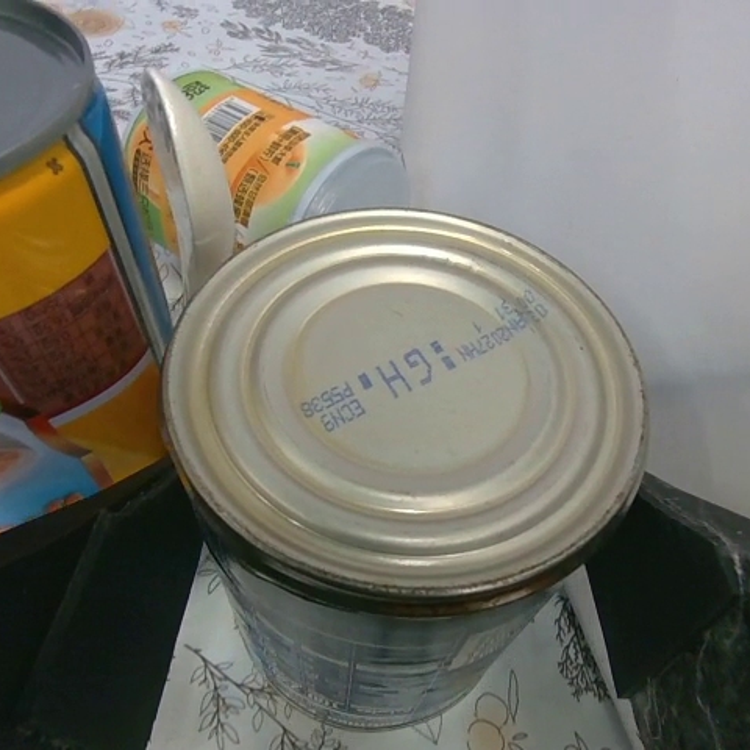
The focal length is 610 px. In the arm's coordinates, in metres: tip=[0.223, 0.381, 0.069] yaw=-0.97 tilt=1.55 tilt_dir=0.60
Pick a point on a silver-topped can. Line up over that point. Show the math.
Silver-topped can: pixel (405, 407)
Spot straight below the gripper: (391, 458)
Gap right in the picture ≈ -0.001 m
Gap up in the picture ≈ -0.021 m (measured parallel to the ground, though from here the point appears above the landing spot)
Picture right, in the arm's axes = (cos(yaw), sin(yaw)) = (cos(-0.97), sin(-0.97)) = (0.565, -0.825)
Picture up, in the arm's axes = (-sin(yaw), cos(yaw)) = (0.825, 0.565)
Move = gap right · picture right + gap up · picture up = -0.001 · (0.565, -0.825) + (-0.021) · (0.825, 0.565) = (-0.018, -0.011) m
New position = tip + move = (0.223, 0.381) + (-0.018, -0.011) = (0.205, 0.370) m
Length of the move = √((-0.018)² + (-0.011)²) = 0.021 m
Lined up to begin with (within 0.02 m)? 0.021 ≥ 0.02, so no
